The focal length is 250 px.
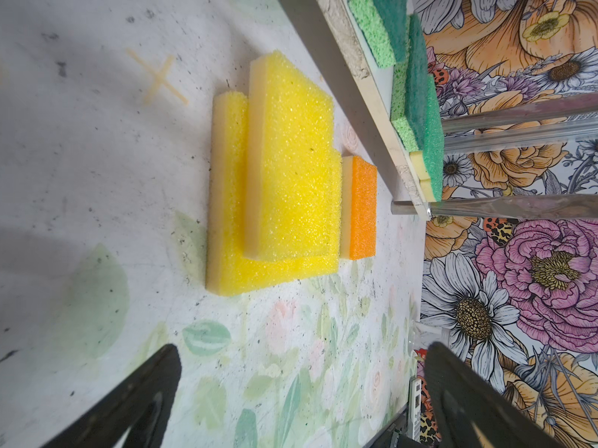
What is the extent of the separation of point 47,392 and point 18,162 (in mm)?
85

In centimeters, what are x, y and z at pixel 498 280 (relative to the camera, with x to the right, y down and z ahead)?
(56.1, 14.7, 70.1)

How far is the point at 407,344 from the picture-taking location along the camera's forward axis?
0.600m

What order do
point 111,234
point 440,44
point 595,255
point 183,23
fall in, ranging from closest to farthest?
point 111,234
point 183,23
point 440,44
point 595,255

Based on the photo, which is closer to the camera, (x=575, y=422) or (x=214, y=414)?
(x=214, y=414)

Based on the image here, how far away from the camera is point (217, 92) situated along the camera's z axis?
0.532 feet

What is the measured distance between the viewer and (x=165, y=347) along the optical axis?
91mm

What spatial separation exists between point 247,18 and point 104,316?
0.198 meters

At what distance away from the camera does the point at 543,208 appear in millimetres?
353

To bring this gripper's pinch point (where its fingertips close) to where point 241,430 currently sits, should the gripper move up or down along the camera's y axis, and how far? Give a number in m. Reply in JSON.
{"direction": "down", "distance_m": 0.091}

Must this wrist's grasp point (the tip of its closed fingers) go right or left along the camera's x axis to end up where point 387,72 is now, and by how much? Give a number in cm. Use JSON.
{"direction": "right", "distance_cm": 8.4}

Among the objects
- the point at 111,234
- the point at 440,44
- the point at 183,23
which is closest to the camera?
the point at 111,234

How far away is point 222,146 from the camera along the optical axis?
151 millimetres

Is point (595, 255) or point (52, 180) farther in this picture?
point (595, 255)

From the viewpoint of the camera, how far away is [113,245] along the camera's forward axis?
0.120 metres

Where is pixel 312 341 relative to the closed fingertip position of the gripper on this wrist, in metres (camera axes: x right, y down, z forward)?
(0.012, 0.064, 0.165)

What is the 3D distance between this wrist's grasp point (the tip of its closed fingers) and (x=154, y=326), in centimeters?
8.7

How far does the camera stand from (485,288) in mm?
712

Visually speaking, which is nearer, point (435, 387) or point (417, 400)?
point (435, 387)

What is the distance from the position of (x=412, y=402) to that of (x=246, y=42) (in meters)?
0.739

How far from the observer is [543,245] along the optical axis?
666 millimetres

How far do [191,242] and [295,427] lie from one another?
0.198 m

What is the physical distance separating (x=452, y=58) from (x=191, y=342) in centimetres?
74.7

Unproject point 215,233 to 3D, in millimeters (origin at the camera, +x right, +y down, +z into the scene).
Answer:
(-51, 5, 154)

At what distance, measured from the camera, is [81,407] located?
11.3 cm

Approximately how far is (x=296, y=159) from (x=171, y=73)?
0.082 metres

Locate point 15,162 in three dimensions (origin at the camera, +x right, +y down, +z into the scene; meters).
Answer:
(-0.104, -0.021, 0.094)
